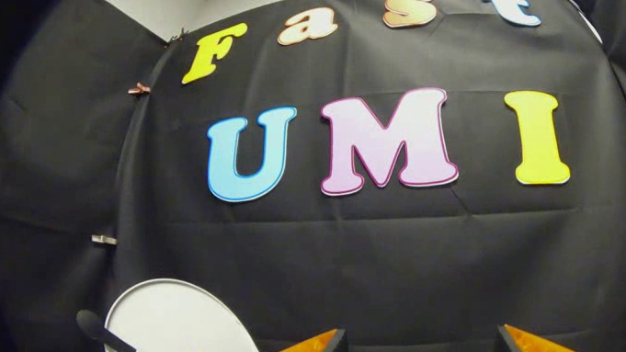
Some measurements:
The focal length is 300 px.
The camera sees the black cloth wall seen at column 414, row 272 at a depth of 67.8 centimetres.
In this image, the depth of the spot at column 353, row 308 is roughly 71.1 centimetres.
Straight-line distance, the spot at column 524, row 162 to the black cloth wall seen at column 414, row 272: 44.7 centimetres.
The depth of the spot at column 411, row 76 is 84.4 centimetres.
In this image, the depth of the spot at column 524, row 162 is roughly 64.5 centimetres.
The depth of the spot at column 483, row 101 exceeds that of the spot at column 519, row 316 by 20.0 centimetres.
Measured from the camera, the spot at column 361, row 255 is 74.2 centimetres away.
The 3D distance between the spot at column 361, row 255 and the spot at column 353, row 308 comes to 16.6 centimetres.
